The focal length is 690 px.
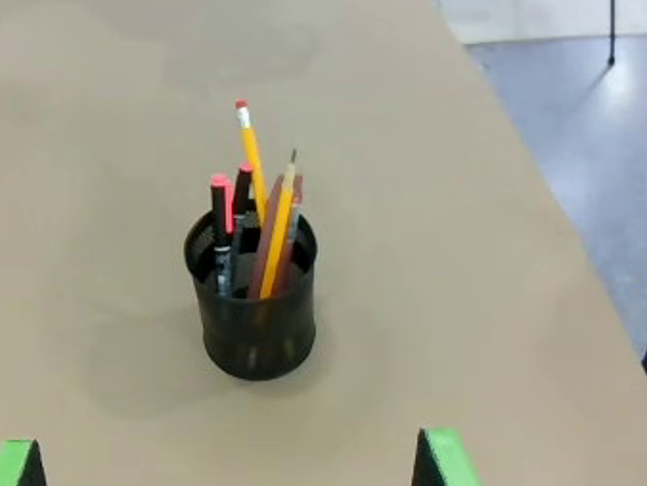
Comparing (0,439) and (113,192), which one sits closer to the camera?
(0,439)

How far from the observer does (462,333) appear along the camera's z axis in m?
0.505

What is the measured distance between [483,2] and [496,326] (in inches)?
90.93

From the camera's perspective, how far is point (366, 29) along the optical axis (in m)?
0.756

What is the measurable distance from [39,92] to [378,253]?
1.330ft

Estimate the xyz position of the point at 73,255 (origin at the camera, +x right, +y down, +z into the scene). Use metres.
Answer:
(-0.204, 0.010, 0.547)

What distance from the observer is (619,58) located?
2358 mm

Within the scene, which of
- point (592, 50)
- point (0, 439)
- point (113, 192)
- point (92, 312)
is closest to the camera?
point (0, 439)

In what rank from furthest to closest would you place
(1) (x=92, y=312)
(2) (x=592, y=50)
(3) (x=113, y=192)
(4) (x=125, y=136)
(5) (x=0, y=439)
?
(2) (x=592, y=50) > (4) (x=125, y=136) > (3) (x=113, y=192) > (1) (x=92, y=312) > (5) (x=0, y=439)

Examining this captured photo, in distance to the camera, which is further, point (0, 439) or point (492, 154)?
point (492, 154)

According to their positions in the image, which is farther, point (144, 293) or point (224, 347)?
point (144, 293)

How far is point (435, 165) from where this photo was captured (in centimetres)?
61.7

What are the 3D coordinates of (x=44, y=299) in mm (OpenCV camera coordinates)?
(-218, 45, 517)

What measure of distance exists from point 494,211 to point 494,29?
205.4 centimetres

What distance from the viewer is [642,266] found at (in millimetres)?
1744

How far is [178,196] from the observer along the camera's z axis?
23.26 inches

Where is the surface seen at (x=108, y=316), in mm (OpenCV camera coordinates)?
(-162, 56, 510)

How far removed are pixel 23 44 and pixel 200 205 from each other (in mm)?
358

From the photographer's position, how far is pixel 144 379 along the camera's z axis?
1.560ft

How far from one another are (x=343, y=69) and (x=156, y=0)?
26.6 centimetres

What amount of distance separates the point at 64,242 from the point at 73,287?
5.2cm

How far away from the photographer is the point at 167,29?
0.754 meters

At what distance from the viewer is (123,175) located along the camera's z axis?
0.606 metres
